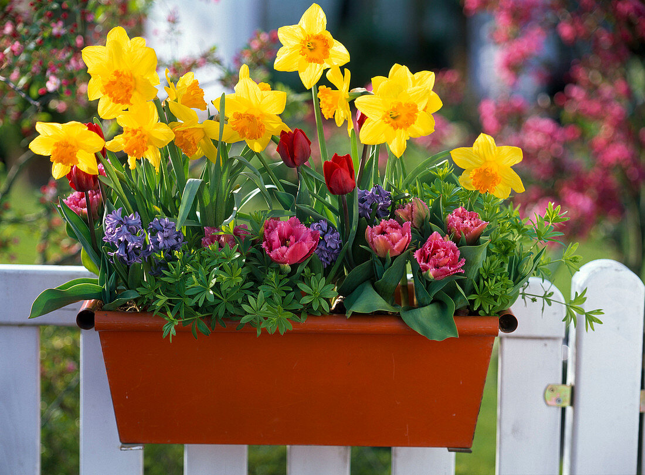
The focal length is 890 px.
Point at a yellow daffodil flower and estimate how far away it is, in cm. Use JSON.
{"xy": [396, 109], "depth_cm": 102.8}
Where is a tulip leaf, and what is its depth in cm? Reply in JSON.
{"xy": [65, 295], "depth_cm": 105.5}
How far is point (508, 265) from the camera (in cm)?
107.3
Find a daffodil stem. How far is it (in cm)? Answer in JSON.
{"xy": [319, 125], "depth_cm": 109.4}
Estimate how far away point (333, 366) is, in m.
1.08
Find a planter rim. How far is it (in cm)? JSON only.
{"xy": [307, 326], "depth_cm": 104.5}
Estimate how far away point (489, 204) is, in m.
1.10
